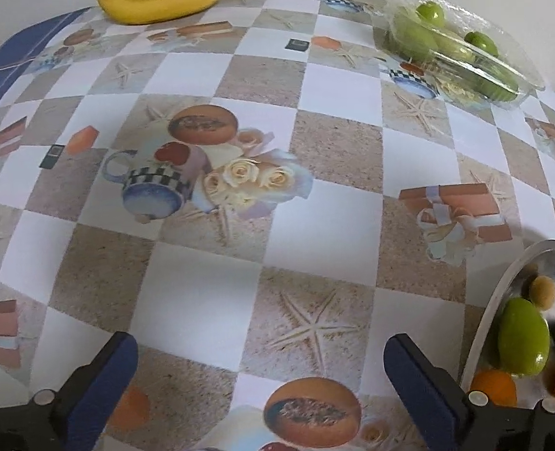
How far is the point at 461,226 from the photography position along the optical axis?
7.22 inches

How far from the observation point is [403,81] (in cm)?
24.1

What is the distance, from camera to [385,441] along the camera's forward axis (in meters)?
0.127

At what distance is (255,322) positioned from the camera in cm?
15.4

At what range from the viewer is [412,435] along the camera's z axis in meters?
0.128

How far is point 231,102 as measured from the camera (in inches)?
8.55

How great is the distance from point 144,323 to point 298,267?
0.094m

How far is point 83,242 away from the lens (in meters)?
0.168

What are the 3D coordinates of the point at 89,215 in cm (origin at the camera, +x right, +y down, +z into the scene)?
(-12.9, -0.9, 17.6)

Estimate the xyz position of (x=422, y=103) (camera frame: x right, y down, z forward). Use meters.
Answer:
(0.131, -0.111, 0.230)

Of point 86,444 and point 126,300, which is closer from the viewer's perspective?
point 86,444

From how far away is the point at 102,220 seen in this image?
0.175m

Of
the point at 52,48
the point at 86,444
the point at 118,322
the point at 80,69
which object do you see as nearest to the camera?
the point at 86,444

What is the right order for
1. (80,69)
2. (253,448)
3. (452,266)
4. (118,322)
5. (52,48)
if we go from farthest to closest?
1. (52,48)
2. (80,69)
3. (452,266)
4. (118,322)
5. (253,448)

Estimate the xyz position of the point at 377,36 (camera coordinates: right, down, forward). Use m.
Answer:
(0.117, -0.218, 0.278)

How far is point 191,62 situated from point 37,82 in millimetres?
210

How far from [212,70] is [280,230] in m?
0.162

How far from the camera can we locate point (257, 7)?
294 millimetres

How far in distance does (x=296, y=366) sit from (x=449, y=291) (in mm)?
107

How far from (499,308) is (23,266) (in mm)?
338

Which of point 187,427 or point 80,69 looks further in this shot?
point 80,69

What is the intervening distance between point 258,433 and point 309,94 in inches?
9.36

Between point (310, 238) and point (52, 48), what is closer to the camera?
point (310, 238)
